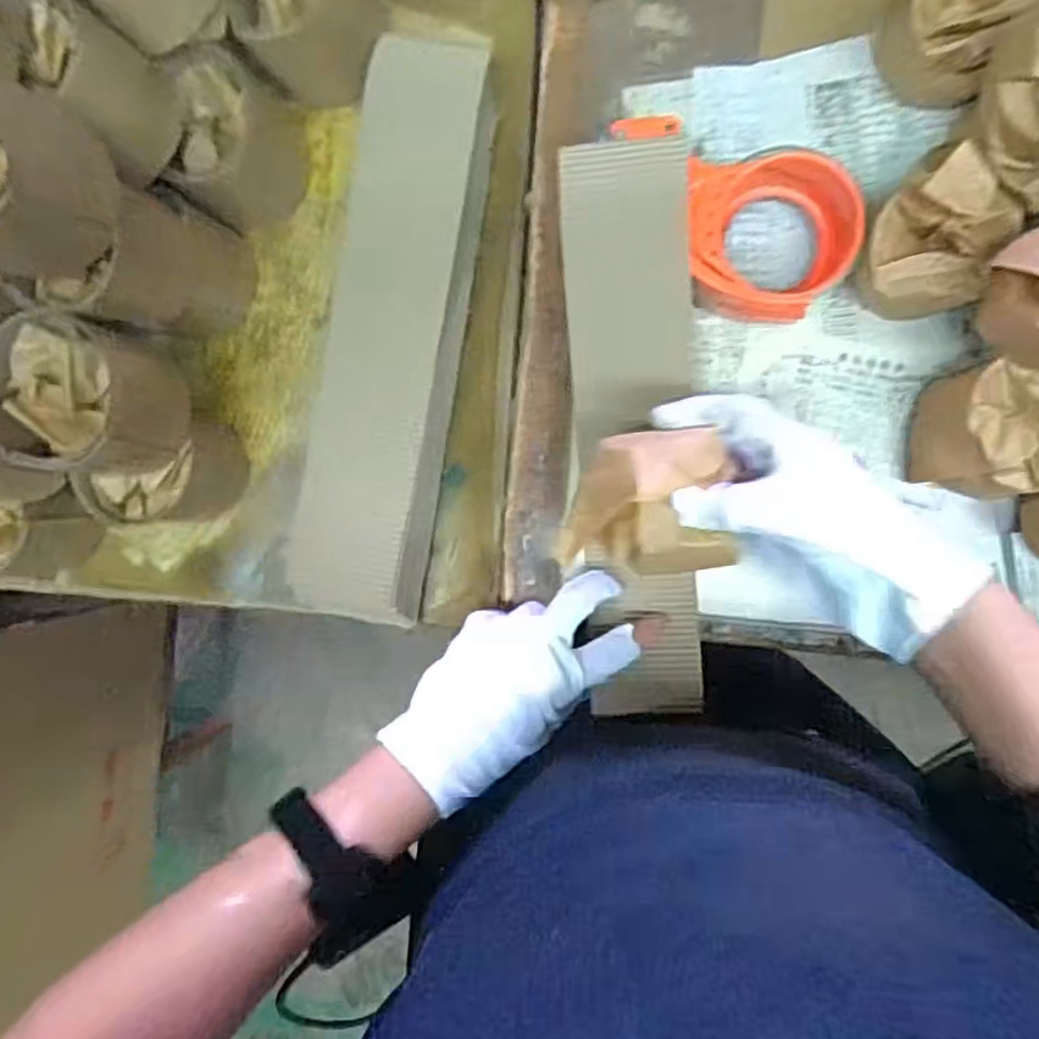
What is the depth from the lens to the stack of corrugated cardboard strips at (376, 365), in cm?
46.5
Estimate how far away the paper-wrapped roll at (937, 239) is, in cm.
41.7
